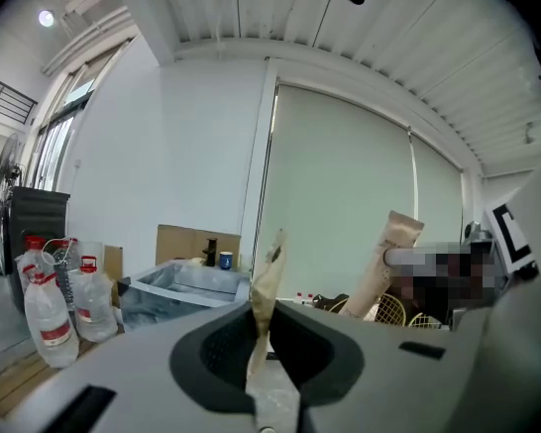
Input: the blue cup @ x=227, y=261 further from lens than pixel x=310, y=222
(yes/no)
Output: No.
